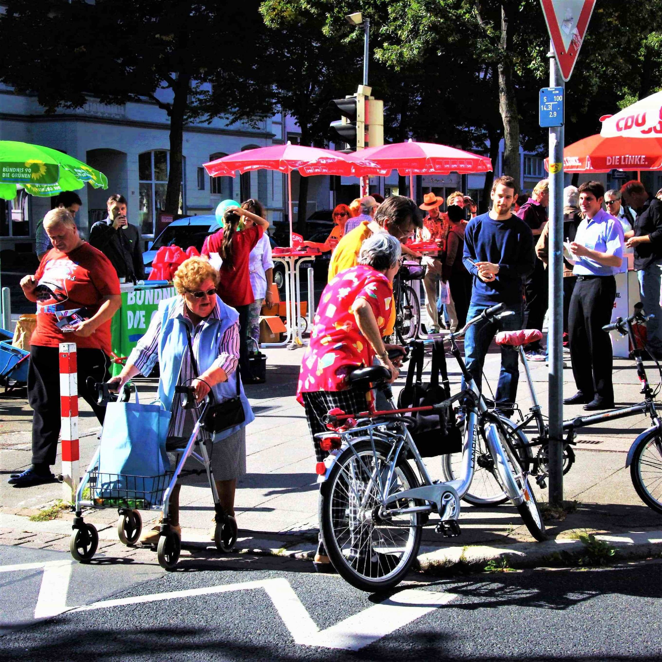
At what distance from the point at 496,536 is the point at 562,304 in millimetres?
1415

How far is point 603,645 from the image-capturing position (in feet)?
13.3

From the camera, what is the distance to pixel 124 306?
1031 centimetres

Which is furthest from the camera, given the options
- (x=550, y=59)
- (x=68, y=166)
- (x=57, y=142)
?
(x=57, y=142)

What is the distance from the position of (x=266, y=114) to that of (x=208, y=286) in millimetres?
31233

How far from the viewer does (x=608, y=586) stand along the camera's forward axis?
483 cm

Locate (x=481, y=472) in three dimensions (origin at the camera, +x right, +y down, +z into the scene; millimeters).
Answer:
(904, 848, 5898)

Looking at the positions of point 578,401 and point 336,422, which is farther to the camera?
point 578,401

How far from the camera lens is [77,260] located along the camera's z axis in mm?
6727

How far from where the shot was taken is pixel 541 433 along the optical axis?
20.0 ft

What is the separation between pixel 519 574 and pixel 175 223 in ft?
60.6

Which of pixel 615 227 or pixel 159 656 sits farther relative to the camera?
pixel 615 227

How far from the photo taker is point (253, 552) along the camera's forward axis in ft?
18.0

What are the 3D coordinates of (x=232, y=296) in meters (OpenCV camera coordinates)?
(-1.01, -0.35, 10.03)

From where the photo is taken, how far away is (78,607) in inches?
182

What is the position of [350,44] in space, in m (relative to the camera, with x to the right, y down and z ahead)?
(0.59, -8.58, 29.39)

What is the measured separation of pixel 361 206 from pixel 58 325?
7054 mm

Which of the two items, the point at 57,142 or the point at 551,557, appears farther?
the point at 57,142

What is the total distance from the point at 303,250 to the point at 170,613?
10.2 metres

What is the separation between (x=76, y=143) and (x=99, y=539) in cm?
3124

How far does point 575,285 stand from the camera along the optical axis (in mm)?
8930

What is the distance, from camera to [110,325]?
6.99 meters

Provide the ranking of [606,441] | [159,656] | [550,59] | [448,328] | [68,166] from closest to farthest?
[159,656] → [550,59] → [606,441] → [68,166] → [448,328]
